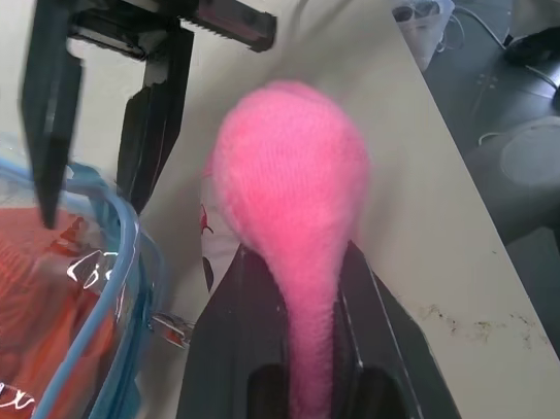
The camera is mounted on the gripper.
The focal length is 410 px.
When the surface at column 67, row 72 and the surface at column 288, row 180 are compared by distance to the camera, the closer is the surface at column 288, row 180.
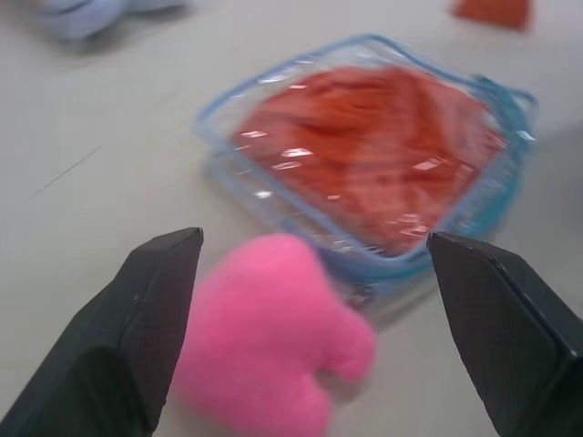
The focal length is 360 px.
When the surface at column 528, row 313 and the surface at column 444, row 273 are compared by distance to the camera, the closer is the surface at column 528, row 313.
